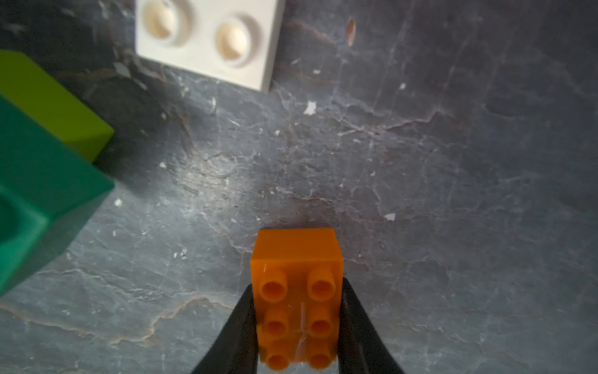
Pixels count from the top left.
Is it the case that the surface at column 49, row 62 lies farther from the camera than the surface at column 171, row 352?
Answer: no
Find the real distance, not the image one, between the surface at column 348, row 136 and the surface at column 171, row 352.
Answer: roughly 13.5 cm
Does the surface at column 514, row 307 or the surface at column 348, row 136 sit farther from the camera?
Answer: My answer is the surface at column 514, row 307.
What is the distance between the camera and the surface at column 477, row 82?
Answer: Roughly 7.2 cm from the viewpoint.
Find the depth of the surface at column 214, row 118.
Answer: It's roughly 7.5 cm from the lens.
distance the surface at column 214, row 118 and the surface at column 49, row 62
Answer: It comes to 5.5 cm.
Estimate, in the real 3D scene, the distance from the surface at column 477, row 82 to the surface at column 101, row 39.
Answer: roughly 12.6 cm
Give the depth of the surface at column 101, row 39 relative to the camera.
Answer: About 6.7 cm from the camera.
